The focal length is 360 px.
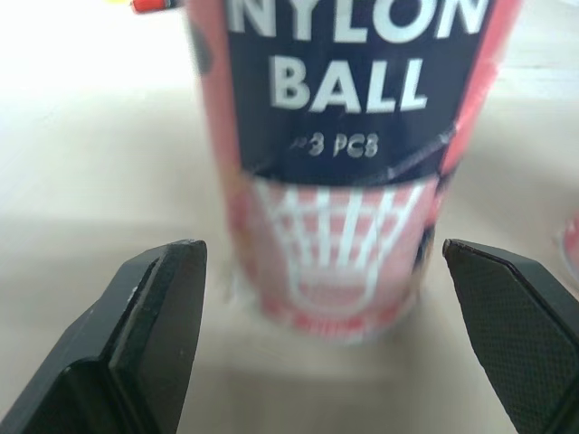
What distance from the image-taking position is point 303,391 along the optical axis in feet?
0.29

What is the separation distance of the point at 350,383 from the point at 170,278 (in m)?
0.05

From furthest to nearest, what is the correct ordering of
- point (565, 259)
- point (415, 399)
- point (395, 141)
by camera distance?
1. point (565, 259)
2. point (415, 399)
3. point (395, 141)

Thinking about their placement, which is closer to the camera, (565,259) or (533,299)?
(533,299)

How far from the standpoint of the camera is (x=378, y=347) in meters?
0.10

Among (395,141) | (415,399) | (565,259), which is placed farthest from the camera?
(565,259)

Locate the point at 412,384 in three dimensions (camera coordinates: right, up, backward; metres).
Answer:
(0.031, -0.042, -0.089)

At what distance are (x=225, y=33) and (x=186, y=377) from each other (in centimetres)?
6.8

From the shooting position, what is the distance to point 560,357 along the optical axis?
0.06 metres

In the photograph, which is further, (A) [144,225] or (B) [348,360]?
(A) [144,225]

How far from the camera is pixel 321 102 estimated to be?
0.198 ft

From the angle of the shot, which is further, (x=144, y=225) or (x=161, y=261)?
(x=144, y=225)

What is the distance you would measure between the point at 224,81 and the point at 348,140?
2.6 centimetres

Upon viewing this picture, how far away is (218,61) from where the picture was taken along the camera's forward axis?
0.07 metres

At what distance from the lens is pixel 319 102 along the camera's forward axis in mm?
60

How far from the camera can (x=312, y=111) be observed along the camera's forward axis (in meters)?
0.06

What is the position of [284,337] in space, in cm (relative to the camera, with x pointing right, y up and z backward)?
(-0.2, -3.4, -10.0)

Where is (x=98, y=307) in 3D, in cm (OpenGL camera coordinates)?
(-3.4, -1.6, -6.2)

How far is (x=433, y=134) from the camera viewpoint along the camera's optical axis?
0.220 feet

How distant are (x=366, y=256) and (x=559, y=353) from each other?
3.9 cm

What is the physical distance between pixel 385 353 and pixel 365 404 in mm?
15

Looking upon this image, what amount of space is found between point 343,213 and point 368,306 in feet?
0.12

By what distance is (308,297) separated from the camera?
9.5 cm
